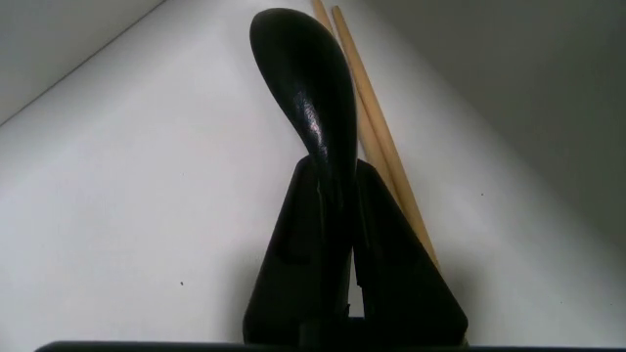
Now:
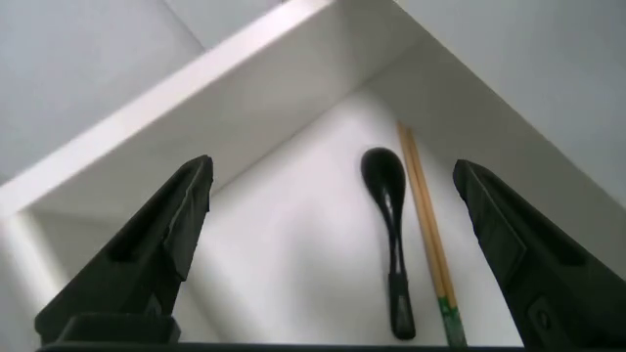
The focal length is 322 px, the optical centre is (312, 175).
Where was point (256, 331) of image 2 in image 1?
out of view
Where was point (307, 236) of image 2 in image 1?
[171, 228]
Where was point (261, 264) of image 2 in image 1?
[77, 295]
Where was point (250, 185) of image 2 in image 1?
[41, 136]
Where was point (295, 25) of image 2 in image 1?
out of view
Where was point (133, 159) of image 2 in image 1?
out of view
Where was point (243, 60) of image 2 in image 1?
out of view
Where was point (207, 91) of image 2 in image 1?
out of view
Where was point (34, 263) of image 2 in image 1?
out of view
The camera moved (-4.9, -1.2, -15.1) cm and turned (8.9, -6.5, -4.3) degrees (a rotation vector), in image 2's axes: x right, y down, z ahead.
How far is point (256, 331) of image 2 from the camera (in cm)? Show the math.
In image 1: out of view, so can't triangulate
Depth ≈ 27.9 cm
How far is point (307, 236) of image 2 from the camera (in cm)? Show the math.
In image 1: (171, 228)
Lens distortion: small
Without the rotation = (171, 228) rotated by (-8.9, 6.5, 4.3) degrees = (203, 268)
Shift in x = 203 - 307 = -104 px
Pixels from centre = 203 - 312 = -109 px
Depth = (focal length × move right - pixels from centre × move ahead) / shift = (322 × (-4.9) - (-109) × (-15.1)) / (-104) = (-1577.8 - 1645.9) / (-104) = -3223.7 / (-104) = 31.0 cm
